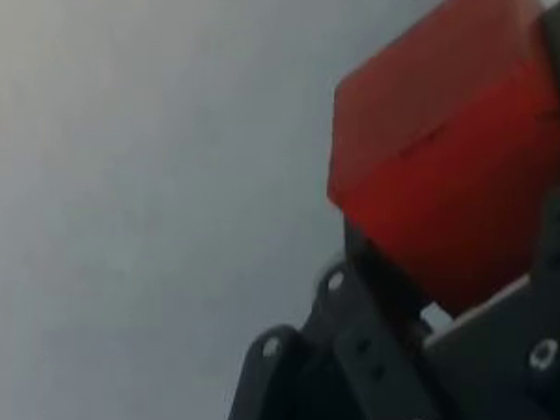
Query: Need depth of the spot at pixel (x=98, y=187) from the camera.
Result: Around 16.4 in
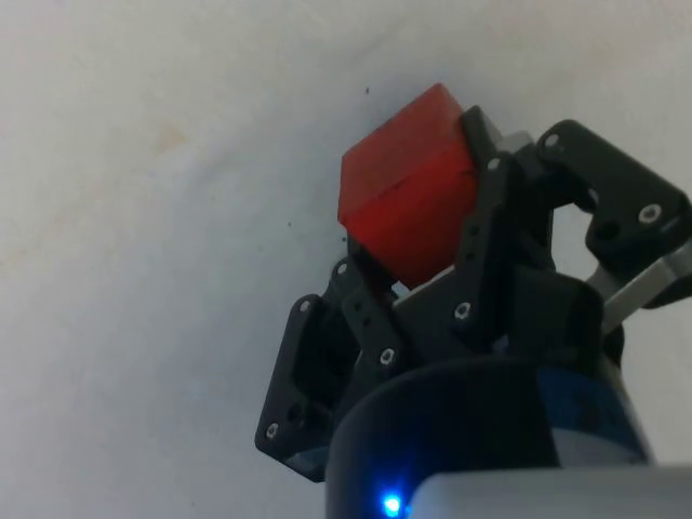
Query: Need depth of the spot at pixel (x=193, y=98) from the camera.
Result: Around 12.3 in
